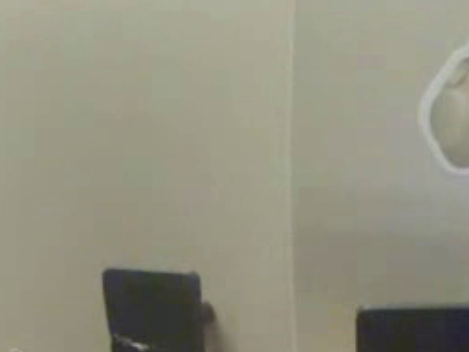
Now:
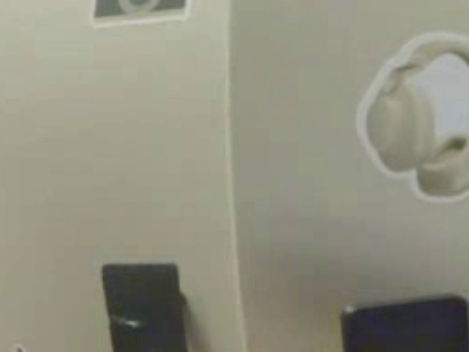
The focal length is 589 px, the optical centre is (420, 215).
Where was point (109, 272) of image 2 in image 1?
[111, 275]
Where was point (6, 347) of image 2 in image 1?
[4, 346]
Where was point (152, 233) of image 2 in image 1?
[179, 212]
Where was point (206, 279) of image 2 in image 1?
[241, 272]
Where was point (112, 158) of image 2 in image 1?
[132, 128]
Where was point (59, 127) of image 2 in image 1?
[73, 88]
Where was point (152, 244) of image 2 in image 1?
[176, 228]
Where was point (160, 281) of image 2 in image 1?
[173, 288]
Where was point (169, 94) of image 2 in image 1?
[207, 50]
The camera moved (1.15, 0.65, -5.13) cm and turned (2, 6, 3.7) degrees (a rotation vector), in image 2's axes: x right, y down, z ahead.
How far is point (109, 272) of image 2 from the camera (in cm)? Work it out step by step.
Match in image 1: (111, 275)
Lens distortion: too large to triangulate
Estimated depth ≈ 18.5 cm
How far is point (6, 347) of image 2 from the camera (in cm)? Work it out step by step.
Match in image 1: (4, 346)
Lens distortion: too large to triangulate
Estimated depth ≈ 21.5 cm
